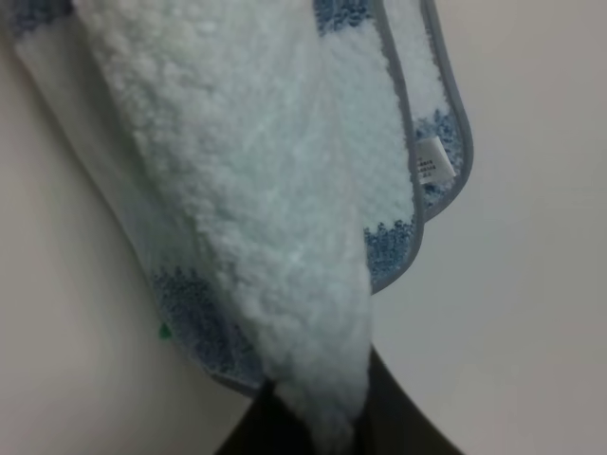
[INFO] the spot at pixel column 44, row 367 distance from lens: 25.7 centimetres
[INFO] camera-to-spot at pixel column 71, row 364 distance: 26.0 centimetres
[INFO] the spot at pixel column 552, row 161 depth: 30.1 centimetres
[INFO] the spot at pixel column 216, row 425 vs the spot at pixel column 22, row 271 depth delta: 4.4 centimetres
